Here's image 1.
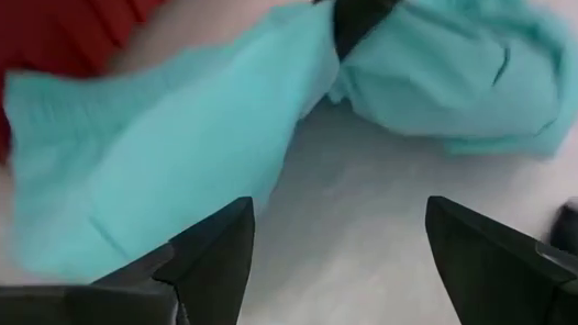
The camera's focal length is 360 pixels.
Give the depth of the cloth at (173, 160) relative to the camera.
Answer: Approx. 151mm
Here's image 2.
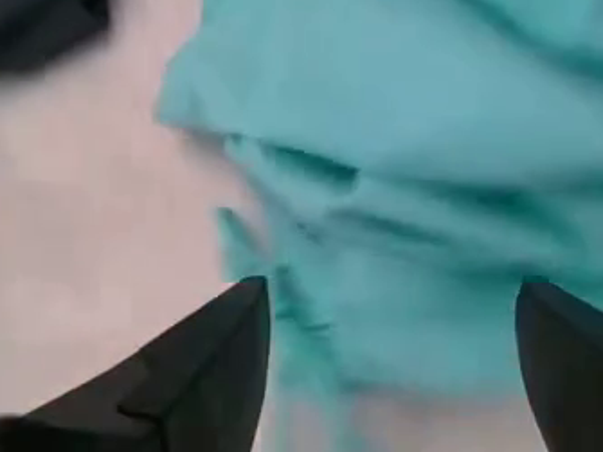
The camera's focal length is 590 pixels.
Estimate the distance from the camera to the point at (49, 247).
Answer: Approx. 295mm
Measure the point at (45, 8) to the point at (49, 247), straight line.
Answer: Approx. 120mm
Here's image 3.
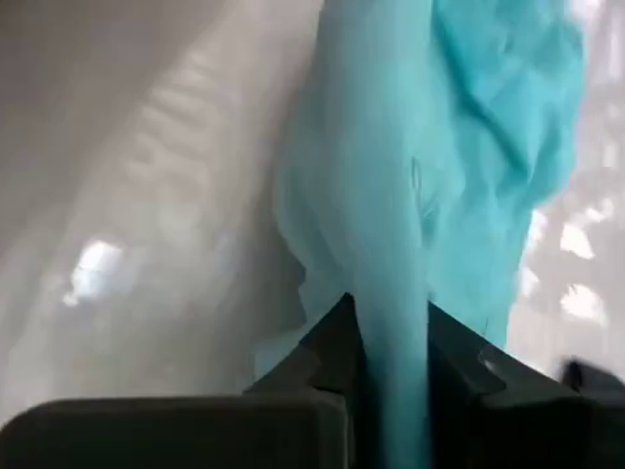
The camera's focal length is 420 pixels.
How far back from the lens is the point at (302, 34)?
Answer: Approx. 290mm
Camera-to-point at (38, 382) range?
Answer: Approx. 200mm
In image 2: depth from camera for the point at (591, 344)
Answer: Approx. 77mm
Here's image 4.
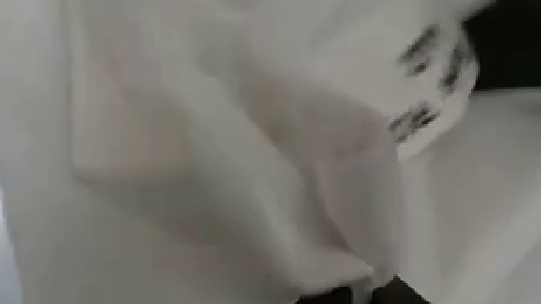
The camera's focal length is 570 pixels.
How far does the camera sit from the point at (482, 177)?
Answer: Approx. 182mm
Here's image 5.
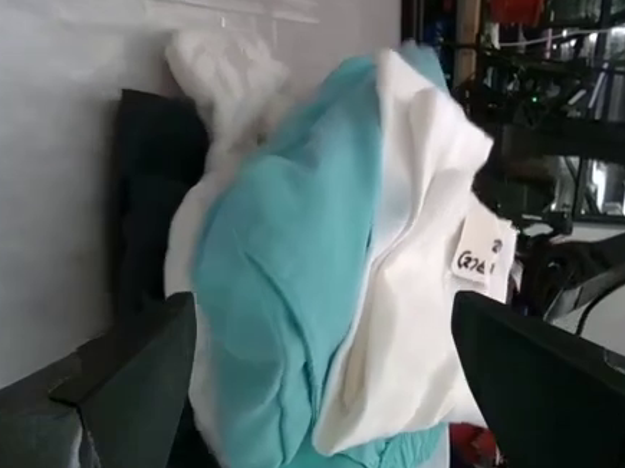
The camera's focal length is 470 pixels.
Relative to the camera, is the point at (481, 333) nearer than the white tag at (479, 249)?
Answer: Yes
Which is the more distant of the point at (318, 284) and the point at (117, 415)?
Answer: The point at (318, 284)
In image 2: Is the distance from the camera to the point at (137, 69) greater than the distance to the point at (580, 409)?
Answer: Yes
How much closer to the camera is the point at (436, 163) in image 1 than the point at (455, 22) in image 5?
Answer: 1807mm
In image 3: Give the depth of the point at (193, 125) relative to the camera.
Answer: Approx. 252mm
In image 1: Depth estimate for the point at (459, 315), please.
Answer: Approx. 87mm
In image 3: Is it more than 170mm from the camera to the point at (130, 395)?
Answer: Yes
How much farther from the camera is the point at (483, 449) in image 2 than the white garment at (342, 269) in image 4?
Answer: 98mm
